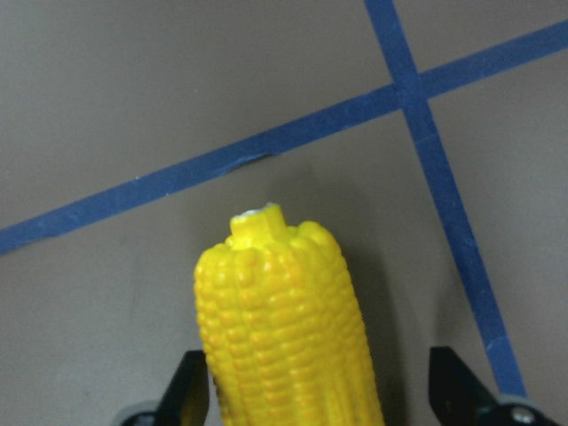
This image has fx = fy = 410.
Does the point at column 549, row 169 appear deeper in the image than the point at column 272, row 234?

yes

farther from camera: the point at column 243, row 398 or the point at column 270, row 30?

point at column 270, row 30

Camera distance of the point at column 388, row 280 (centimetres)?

15.7

